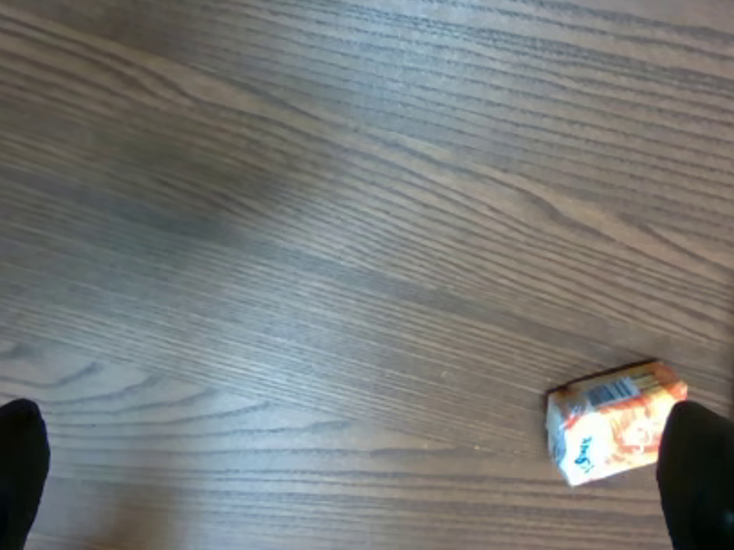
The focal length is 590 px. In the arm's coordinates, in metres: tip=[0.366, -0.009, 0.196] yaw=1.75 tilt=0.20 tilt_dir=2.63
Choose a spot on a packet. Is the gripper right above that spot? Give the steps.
Packet: pixel (606, 413)
Where the gripper would land: (287, 172)
Offset right in the image ≈ 0.173 m
Offset up in the image ≈ -0.133 m
Image right, in the arm's axes = (cos(yaw), sin(yaw)) = (cos(1.75), sin(1.75)) = (-0.178, 0.984)
Image up, in the arm's axes = (-sin(yaw), cos(yaw)) = (-0.984, -0.178)
Move = offset right · image right + offset up · image up = 0.173 · (-0.178, 0.984) + (-0.133) · (-0.984, -0.178) = (0.100, 0.194) m
New position = tip + move = (0.366, -0.009) + (0.100, 0.194) = (0.466, 0.185) m
Distance to move = √(0.100² + 0.194²) = 0.218 m
Lined up (within 0.02 m)? 0.218 ≥ 0.02, so no
